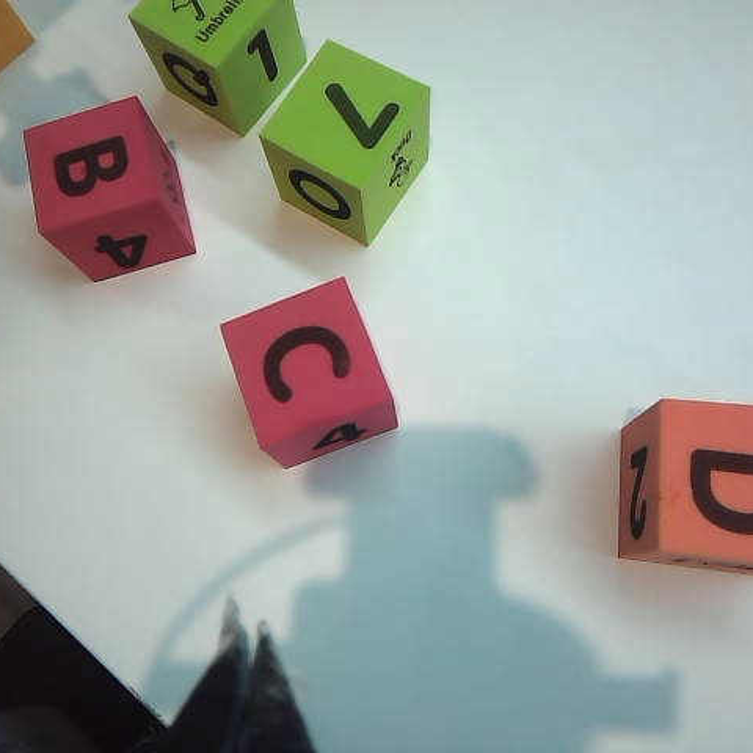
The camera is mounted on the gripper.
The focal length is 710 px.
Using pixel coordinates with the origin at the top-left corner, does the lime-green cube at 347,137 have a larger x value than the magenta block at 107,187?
Yes.
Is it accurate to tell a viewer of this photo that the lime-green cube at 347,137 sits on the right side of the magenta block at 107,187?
Yes.
